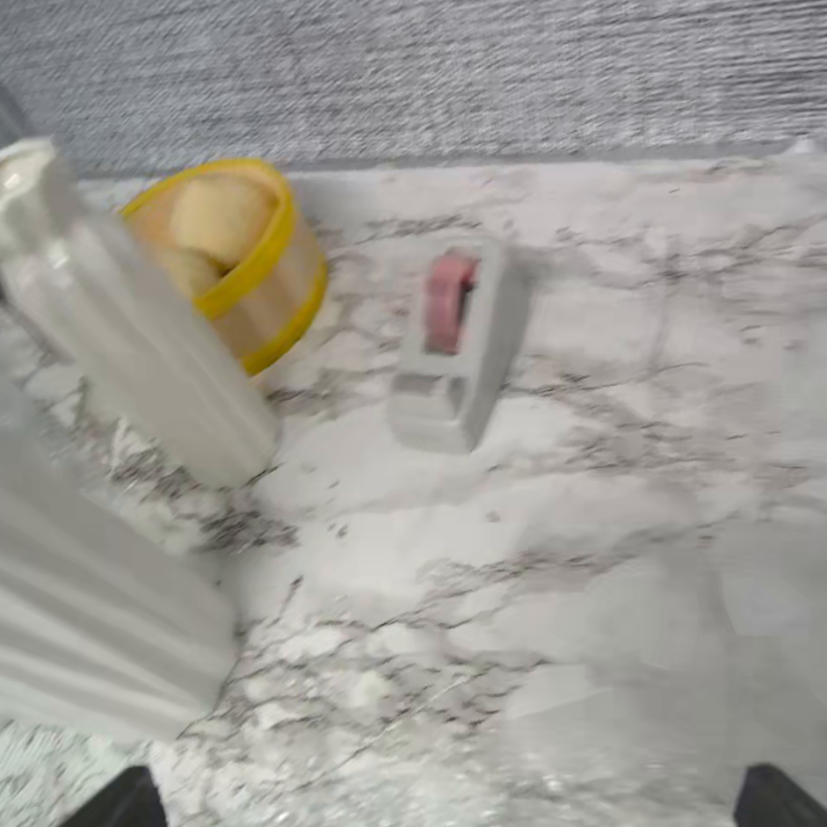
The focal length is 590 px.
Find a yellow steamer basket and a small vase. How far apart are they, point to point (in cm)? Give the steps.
Yellow steamer basket: pixel (264, 301), depth ≈ 39.1 cm
Small vase: pixel (82, 279), depth ≈ 24.7 cm
Gap in the image plane ≈ 4.3 cm
Depth gap = 39.1 − 24.7 = 14.4 cm
Distance = √(gap in the image plane² + depth gap²) = √(4.3² + 14.4²) = 15.0 cm
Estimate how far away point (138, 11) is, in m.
0.510
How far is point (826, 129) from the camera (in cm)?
37.6
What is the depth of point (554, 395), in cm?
34.3
